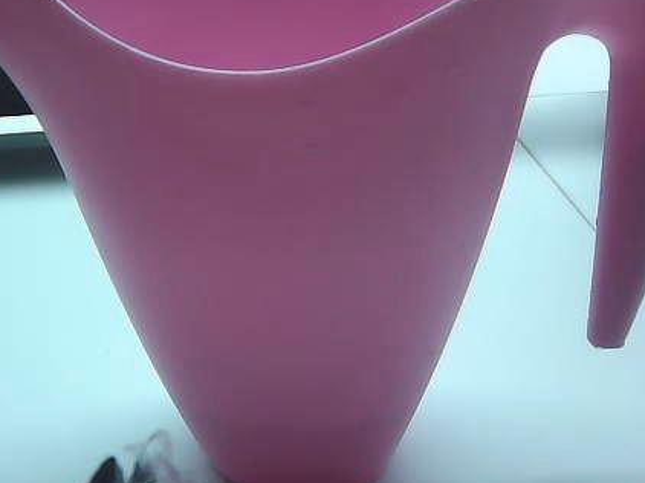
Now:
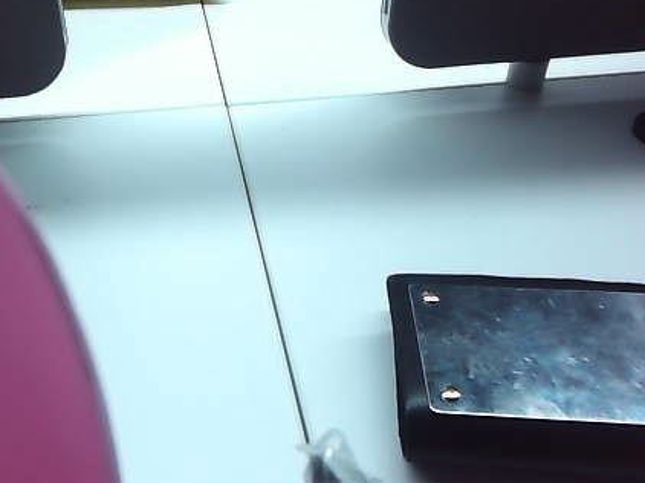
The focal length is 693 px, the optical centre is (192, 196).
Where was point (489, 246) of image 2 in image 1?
out of view
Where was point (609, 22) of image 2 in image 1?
out of view
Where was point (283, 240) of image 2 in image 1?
[562, 171]
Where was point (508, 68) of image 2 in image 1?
out of view
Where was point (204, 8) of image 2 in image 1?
hidden
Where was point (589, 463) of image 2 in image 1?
out of view
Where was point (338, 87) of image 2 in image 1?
[571, 87]
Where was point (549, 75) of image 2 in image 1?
out of view
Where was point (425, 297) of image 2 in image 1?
out of view
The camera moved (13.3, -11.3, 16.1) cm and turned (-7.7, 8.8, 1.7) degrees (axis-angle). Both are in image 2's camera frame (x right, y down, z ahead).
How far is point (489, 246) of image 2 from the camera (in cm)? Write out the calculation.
In image 1: out of view, so can't triangulate
Depth ≈ 33.8 cm
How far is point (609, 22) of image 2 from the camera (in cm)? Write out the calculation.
In image 1: out of view, so can't triangulate
Depth ≈ 43.2 cm
